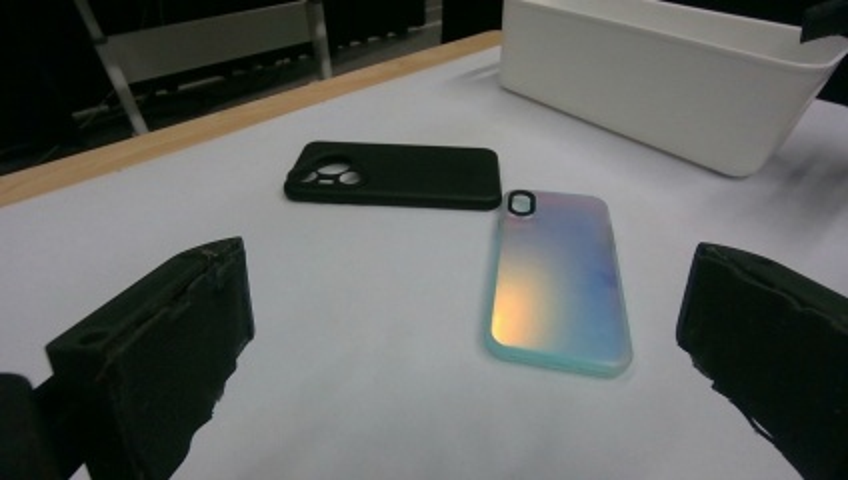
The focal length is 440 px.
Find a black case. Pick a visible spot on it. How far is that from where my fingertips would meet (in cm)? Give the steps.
Where the fingertips would meet: pixel (460, 269), depth: about 11.4 cm
Black case: pixel (395, 177), depth: about 33.4 cm
Ahead = object depth - fingertip depth = 33.4 - 11.4 = 22.0 cm
Right of the fingertips: about -3.2 cm
Down from the fingertips: about -5.6 cm
Distance = sqrt(ahead^2 + right^2 + down^2) = sqrt(22.0^2 + (-3.2)^2 + (-5.6)^2) = 22.9 cm
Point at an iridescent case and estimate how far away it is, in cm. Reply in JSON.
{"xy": [557, 279], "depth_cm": 25.7}
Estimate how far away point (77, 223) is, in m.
0.304
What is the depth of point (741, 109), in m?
0.320
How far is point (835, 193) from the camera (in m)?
0.342
